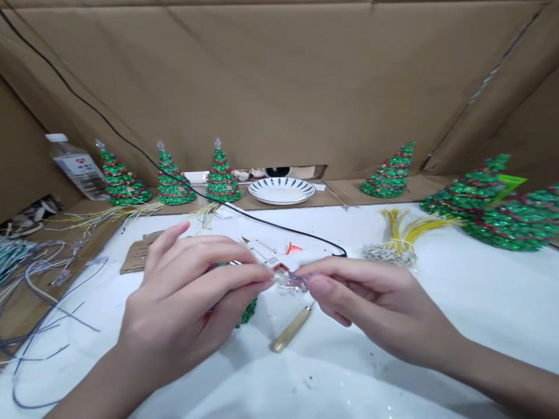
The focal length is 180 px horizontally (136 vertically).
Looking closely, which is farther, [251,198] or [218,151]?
[251,198]

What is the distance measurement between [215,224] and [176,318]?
0.327 meters

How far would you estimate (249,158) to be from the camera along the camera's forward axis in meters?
0.541

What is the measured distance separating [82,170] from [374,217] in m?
0.711

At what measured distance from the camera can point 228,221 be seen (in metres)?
0.400

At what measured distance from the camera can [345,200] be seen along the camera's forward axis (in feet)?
1.714

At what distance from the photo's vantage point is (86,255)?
0.903 ft

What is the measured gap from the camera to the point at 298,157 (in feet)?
1.826

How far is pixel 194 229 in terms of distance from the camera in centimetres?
36.6

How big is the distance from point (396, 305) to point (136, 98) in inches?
23.87

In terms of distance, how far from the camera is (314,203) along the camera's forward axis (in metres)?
0.495

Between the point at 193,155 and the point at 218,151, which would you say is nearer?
the point at 218,151

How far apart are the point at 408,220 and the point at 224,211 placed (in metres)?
0.390

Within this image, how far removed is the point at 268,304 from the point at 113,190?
47.8cm

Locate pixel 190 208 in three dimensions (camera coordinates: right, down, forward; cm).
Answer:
(-23.0, -0.3, 44.4)

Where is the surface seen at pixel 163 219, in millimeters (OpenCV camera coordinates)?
(-272, 30, 393)

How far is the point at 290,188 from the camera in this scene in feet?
1.736

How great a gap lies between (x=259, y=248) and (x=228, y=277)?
0.219 meters

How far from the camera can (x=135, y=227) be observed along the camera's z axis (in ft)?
1.180

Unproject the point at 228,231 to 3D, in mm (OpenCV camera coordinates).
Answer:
(-107, 62, 367)
